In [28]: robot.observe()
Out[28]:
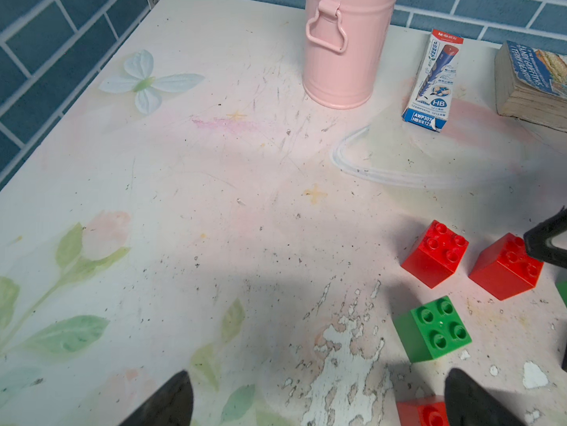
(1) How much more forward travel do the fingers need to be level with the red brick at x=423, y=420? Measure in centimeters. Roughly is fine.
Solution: 3
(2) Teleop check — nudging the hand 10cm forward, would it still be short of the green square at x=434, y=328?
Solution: no
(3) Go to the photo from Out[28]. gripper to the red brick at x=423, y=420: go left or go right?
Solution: right
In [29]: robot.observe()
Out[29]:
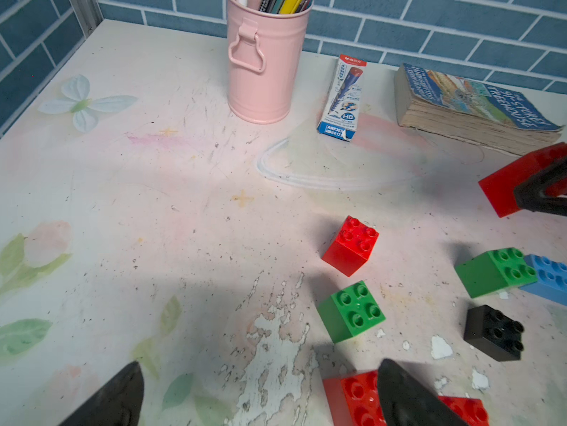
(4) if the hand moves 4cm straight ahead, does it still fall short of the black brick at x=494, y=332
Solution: yes
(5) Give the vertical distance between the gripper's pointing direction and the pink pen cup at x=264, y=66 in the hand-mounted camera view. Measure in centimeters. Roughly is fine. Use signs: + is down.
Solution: -12
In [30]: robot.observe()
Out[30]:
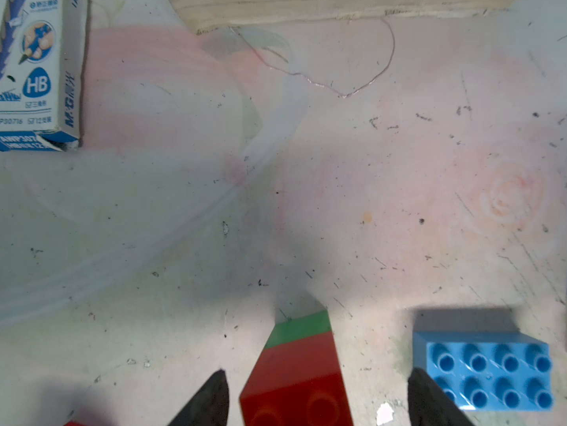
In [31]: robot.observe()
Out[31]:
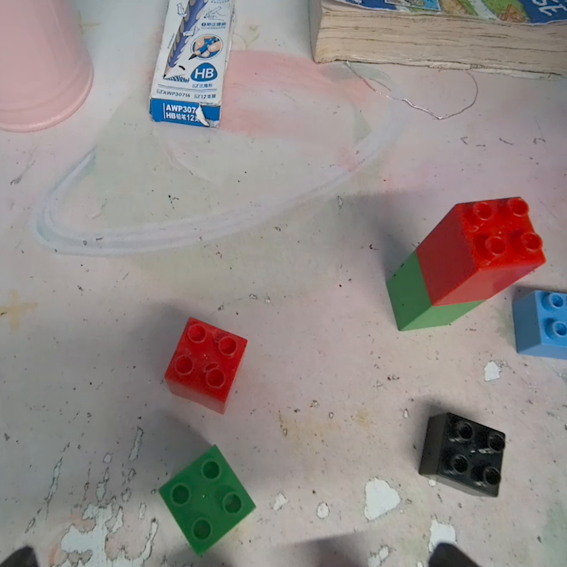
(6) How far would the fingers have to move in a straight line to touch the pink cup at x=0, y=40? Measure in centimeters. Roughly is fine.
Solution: 27
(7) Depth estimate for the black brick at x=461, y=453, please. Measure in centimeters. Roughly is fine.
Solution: 20
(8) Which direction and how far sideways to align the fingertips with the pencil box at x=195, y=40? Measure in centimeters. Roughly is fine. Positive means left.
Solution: 3
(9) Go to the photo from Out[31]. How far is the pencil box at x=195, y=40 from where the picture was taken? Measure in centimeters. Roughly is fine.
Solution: 29
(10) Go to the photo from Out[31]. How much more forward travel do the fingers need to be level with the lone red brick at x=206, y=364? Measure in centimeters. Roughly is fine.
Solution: 10
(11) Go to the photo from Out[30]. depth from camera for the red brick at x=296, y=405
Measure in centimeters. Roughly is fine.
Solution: 8
